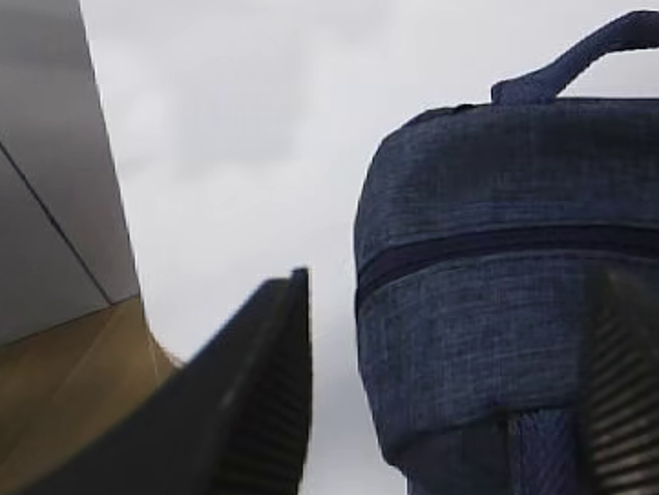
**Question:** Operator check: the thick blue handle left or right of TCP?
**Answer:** Right.

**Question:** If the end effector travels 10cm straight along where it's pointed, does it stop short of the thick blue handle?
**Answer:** Yes.

